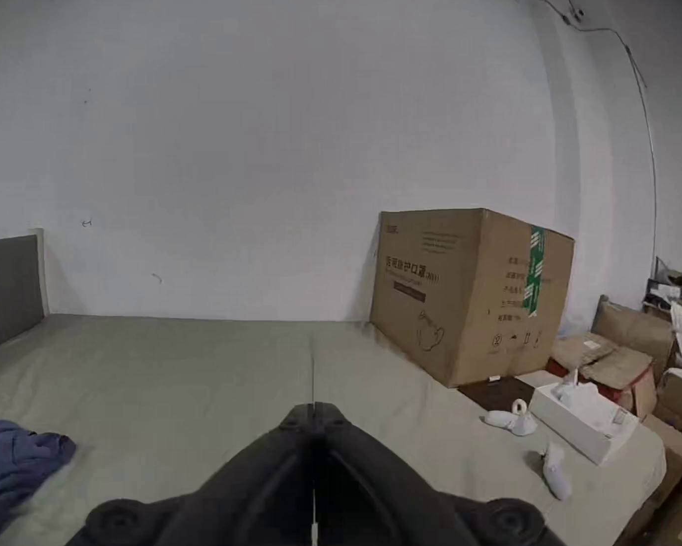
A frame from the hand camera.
### How far away from the viewer does pixel (429, 337) sit?
Options: 0.49 m | 0.83 m
0.83 m

### Compute the depth of pixel (335, 364) in camera coordinates.
Options: 2.04 m | 1.27 m | 0.79 m | 0.49 m
0.79 m

### Compare the depth of pixel (270, 328) and pixel (221, 370). Which is farther?
Options: pixel (221, 370) | pixel (270, 328)
pixel (270, 328)

### How much greater is the camera distance to pixel (250, 203) than to pixel (283, 444)?
Options: 0.95 m | 0.52 m
0.95 m

### What distance separates pixel (429, 337) from pixel (221, 370)?
Options: 0.61 m | 0.41 m
0.61 m

